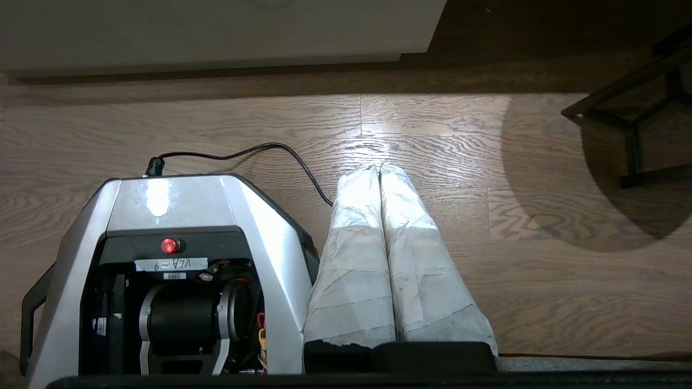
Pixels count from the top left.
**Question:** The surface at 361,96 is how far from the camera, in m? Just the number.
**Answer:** 0.867

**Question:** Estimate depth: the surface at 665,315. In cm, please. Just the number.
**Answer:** 82.8

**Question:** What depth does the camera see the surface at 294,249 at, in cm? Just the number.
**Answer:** 60.8

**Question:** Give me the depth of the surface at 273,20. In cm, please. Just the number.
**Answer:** 64.6

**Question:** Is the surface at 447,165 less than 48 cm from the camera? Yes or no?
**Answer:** no

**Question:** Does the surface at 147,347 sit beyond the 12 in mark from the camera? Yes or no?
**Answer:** yes

